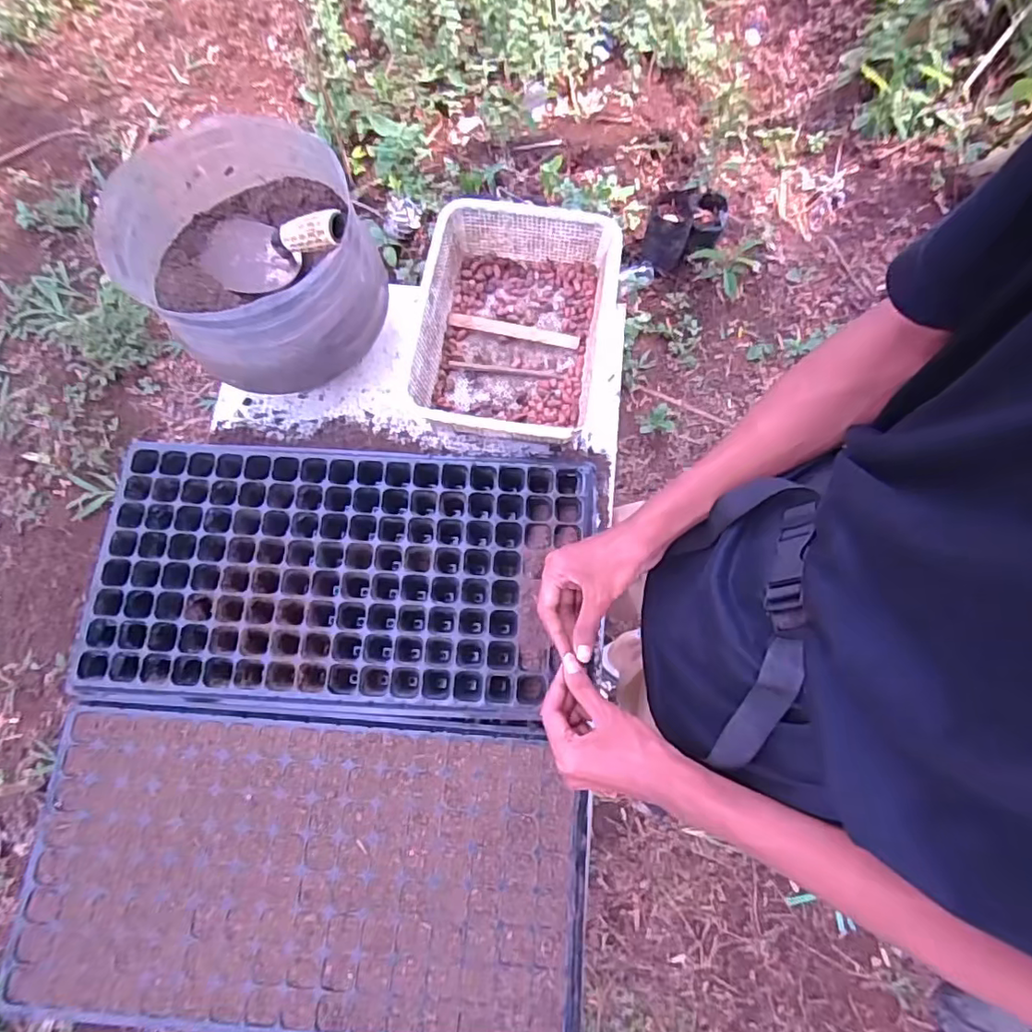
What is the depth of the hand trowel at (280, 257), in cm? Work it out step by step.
Edge pixels: (198, 255), (339, 243)
Actual size ≈ 15.1 cm
Size in the image = √((339 - 198)² + (255 - 243)²) = 142 px
Focal length ≈ 580 px
Distance = focal length × actual size / size in the image = 580 × 15.1 / 142 = 61.7 cm
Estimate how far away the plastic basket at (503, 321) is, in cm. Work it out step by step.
Edge pixels: (530, 203), (497, 435)
Actual size ≈ 28.0 cm
Size in the image = √((530 - 497)² + (435 - 203)²) = 234 px
Distance = focal length × actual size / size in the image = 580 × 28.0 / 234 = 69.4 cm
